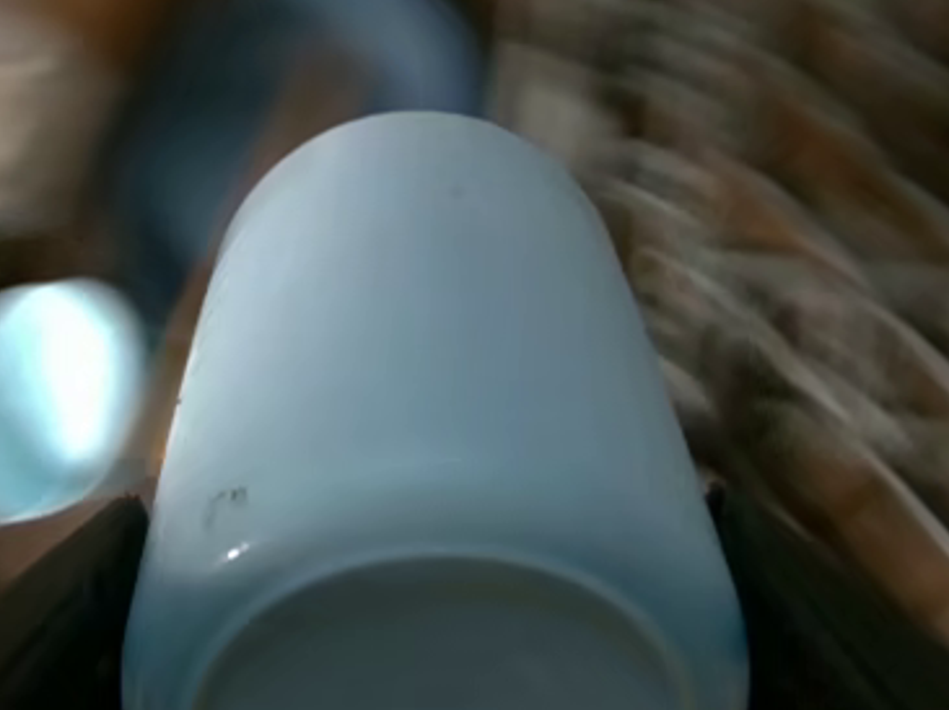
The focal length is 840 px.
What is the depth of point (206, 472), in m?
0.078
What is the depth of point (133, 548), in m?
0.085
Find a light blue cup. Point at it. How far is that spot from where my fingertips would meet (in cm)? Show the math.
Where the fingertips would meet: at (405, 567), depth ≈ 9.5 cm
Light blue cup: at (434, 561), depth ≈ 6.7 cm
Forward = object depth - fingertip depth = 6.7 - 9.5 = -2.8 cm
Right of the fingertips ≈ 0.2 cm
Down from the fingertips ≈ -1.1 cm
Distance = sqrt(forward^2 + right^2 + down^2) = sqrt((-2.8)^2 + 0.2^2 + (-1.1)^2) = 3.0 cm
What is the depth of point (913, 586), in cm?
28.4
